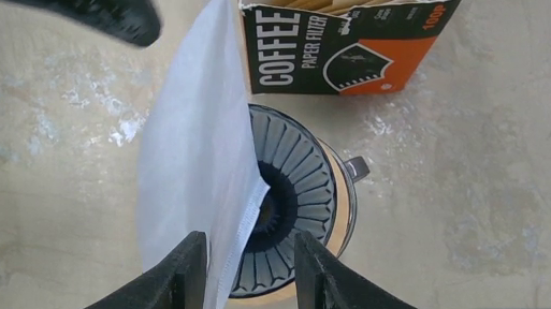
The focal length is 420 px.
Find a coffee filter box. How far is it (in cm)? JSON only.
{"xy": [366, 49], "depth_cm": 29.7}
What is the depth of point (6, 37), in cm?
39.4
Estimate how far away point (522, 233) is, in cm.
34.7
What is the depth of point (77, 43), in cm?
39.1
